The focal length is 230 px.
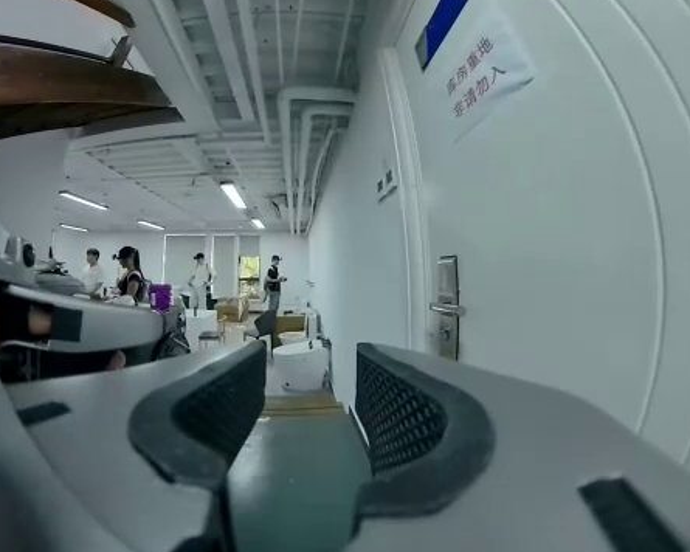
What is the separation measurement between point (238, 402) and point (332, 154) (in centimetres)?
255.7

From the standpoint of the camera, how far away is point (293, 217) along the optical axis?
11.889ft

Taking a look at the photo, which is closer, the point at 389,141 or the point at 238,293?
the point at 389,141

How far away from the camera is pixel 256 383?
0.107 metres

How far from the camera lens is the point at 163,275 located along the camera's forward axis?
11.684ft

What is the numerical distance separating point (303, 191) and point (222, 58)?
2.138 meters

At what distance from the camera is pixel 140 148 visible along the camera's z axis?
1.802 m

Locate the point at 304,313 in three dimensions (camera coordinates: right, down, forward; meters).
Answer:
(-0.648, 0.631, 3.819)

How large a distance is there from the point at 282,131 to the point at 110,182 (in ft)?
9.868

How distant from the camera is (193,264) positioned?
3704 millimetres

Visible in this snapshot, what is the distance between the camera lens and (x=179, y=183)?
263.5cm

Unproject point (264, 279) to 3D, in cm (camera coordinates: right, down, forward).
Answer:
(-138.8, 9.2, 392.0)

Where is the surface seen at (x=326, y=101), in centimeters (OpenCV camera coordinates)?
(-10.0, -120.4, 134.3)

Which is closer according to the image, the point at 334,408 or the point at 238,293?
the point at 334,408

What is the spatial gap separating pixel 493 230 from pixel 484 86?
31.3cm

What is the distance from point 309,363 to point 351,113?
248.6cm

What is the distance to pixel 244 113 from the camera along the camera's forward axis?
140.0 centimetres

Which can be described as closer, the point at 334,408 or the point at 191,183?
the point at 334,408

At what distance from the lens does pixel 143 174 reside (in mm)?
2301

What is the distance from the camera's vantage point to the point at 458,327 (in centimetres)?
58.8

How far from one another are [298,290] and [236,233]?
59.96 inches

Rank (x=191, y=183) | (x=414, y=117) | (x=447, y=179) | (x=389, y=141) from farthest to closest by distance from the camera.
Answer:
(x=191, y=183) → (x=389, y=141) → (x=414, y=117) → (x=447, y=179)

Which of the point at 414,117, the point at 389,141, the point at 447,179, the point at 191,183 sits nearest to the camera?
the point at 447,179
